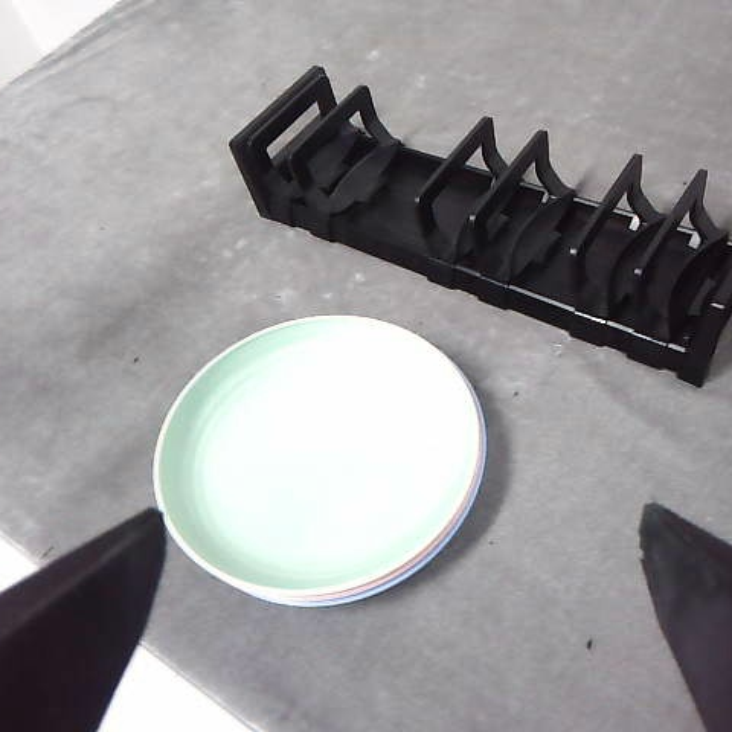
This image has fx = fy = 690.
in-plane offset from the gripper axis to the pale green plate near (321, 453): 5.5 cm to the left, 15.1 cm down.
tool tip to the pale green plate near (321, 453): 34.3 cm.
